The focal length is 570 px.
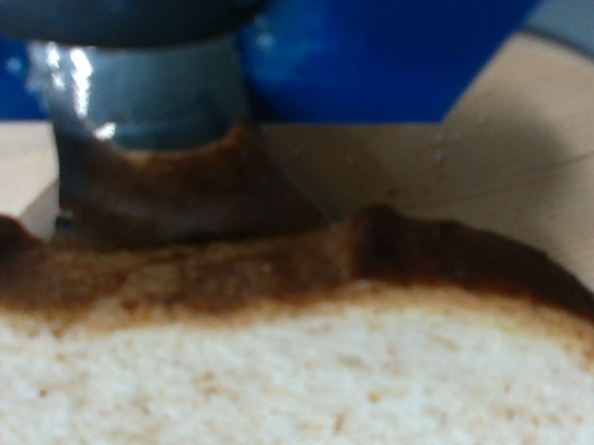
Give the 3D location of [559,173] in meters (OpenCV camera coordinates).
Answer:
(0.048, -0.009, 0.109)

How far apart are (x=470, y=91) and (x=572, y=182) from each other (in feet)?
0.096

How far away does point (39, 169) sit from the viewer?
0.351ft

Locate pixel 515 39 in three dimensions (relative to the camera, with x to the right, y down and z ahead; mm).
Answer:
(34, -30, 94)

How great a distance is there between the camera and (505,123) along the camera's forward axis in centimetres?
10.3

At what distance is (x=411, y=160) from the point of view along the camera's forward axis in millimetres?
106

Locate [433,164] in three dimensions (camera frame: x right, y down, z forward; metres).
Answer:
(0.024, -0.010, 0.106)

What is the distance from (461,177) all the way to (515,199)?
12 millimetres

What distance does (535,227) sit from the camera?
11.4 cm

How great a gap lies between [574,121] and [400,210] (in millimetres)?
35

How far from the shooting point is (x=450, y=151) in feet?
0.346

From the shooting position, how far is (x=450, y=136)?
104 millimetres

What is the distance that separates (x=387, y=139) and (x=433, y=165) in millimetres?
10

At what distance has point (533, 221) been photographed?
4.47 inches

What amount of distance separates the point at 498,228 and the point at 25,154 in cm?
9.2

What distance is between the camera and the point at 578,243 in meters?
0.117

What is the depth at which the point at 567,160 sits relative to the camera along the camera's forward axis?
10.8 cm

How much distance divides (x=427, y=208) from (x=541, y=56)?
0.033 m
